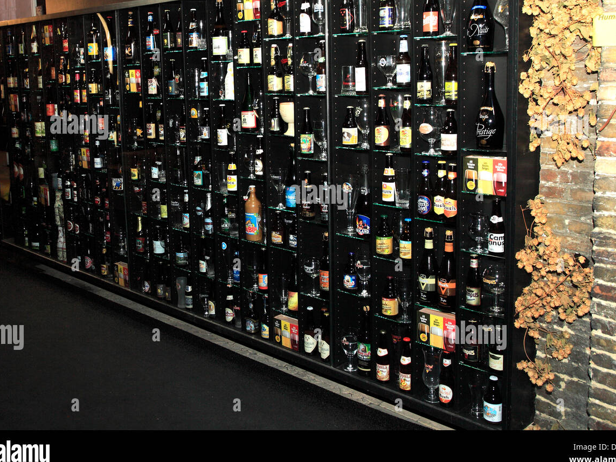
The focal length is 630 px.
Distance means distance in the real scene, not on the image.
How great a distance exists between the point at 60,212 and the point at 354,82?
383 centimetres

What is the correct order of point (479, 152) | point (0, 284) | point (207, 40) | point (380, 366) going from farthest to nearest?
1. point (0, 284)
2. point (207, 40)
3. point (380, 366)
4. point (479, 152)

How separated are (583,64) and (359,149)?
1.25 metres

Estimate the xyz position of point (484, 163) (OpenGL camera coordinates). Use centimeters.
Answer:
(84, 32, -299)

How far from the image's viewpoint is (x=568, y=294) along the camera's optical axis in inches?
116

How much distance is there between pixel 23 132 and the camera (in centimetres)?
651

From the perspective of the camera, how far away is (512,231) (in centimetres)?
290

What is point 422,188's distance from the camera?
331 cm

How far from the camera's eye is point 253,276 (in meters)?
4.44

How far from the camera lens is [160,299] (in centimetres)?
512

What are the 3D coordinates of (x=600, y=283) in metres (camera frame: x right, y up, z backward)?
(1.27, -0.23, -2.73)

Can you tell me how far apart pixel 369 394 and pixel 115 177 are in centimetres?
301

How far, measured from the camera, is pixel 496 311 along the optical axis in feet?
10.2

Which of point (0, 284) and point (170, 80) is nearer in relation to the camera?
point (170, 80)

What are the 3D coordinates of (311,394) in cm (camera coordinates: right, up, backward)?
(2, -96, -374)

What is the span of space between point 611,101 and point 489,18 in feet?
2.34

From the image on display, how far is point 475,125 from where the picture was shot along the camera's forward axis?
3103 millimetres

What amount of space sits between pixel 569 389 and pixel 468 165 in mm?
1201

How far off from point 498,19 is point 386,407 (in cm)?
212

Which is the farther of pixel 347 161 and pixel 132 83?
pixel 132 83

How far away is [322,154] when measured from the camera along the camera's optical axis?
3.75m

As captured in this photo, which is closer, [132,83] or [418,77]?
[418,77]

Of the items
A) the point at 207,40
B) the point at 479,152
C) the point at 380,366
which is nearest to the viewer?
the point at 479,152
